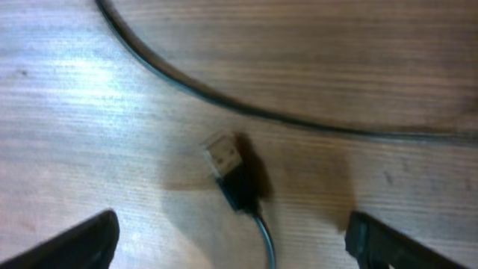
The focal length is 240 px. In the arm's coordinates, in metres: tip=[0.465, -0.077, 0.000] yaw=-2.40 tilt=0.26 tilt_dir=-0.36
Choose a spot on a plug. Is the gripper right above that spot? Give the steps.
Plug: at (221, 152)
Spot straight below the gripper: (238, 213)
Gap right in the picture: about -0.008 m
Gap up in the picture: about 0.026 m
Picture right, in the arm's axes = (cos(yaw), sin(yaw)) = (cos(-2.40), sin(-2.40)) = (-0.737, -0.675)
Picture up, in the arm's axes = (-sin(yaw), cos(yaw)) = (0.675, -0.737)
Move = gap right * picture right + gap up * picture up = -0.008 * (-0.737, -0.675) + 0.026 * (0.675, -0.737) = (0.023, -0.014) m
Goal = tip + move = (0.465, -0.077) + (0.023, -0.014) = (0.488, -0.091) m
Length of the move = sqrt(0.023^2 + (-0.014)^2) = 0.027 m
Lined up (within 0.02 m)? 0.027 >= 0.02, so no
